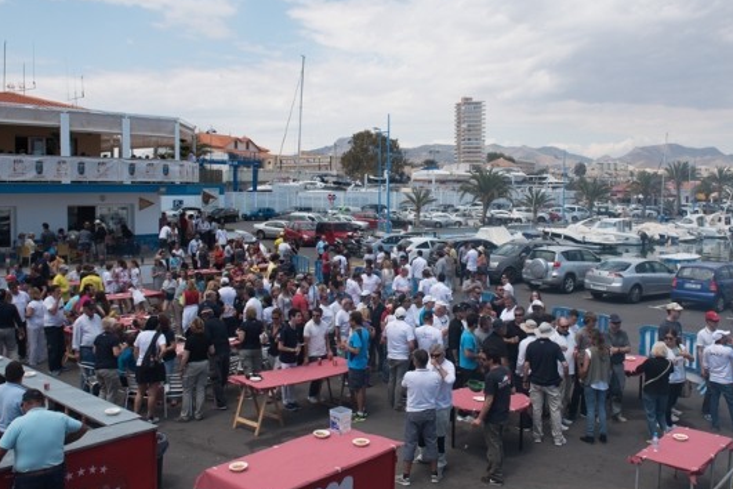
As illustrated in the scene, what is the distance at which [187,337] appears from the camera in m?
10.7

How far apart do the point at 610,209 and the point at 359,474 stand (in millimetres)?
70526

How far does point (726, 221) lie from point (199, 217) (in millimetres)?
36855

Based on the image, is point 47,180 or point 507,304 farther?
point 47,180

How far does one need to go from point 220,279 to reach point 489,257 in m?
11.1

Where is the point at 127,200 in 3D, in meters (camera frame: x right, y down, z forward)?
(-10.14, -1.86, 29.85)

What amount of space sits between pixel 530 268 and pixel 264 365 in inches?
517

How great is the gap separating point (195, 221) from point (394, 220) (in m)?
23.6

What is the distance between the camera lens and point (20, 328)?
1408 centimetres

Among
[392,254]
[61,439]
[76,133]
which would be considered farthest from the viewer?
[76,133]

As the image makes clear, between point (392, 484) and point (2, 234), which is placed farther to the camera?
point (2, 234)

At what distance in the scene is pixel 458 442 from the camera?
10.1 metres

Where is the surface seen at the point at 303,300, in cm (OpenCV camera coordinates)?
(-128, 113, 1411)

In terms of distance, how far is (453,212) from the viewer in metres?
65.4

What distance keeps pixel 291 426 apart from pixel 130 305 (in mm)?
8466

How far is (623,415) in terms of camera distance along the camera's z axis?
11360mm

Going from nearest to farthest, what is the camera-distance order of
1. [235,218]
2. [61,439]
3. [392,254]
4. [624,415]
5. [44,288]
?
[61,439] → [624,415] → [44,288] → [392,254] → [235,218]

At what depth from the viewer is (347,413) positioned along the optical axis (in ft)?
25.3

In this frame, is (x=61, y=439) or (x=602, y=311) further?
(x=602, y=311)

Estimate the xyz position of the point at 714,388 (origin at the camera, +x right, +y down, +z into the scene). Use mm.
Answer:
(5256, 2180, 10342)

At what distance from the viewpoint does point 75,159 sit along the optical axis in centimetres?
2750

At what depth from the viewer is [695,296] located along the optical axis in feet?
67.5

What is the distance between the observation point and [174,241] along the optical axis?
27.5 metres
